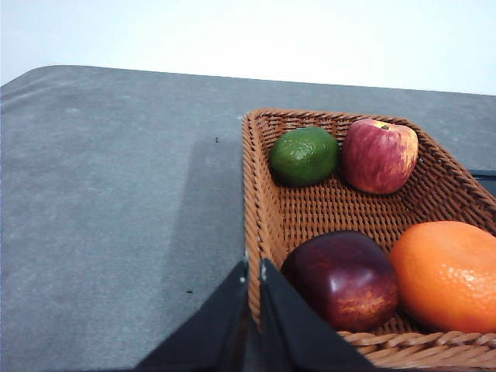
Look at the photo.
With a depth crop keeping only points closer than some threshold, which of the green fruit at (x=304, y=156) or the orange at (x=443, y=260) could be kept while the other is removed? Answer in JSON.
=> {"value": "the orange"}
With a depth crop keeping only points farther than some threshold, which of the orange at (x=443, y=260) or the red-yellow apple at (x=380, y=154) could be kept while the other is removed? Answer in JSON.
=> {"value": "the red-yellow apple"}
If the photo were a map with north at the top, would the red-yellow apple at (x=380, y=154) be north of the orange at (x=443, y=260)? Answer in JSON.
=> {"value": "yes"}
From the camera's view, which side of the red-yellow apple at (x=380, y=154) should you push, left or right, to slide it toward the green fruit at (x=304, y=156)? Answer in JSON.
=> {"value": "right"}
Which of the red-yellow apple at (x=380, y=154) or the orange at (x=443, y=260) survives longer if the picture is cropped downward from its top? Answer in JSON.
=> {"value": "the orange"}
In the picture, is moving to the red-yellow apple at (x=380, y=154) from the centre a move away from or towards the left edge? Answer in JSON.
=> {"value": "away from"}
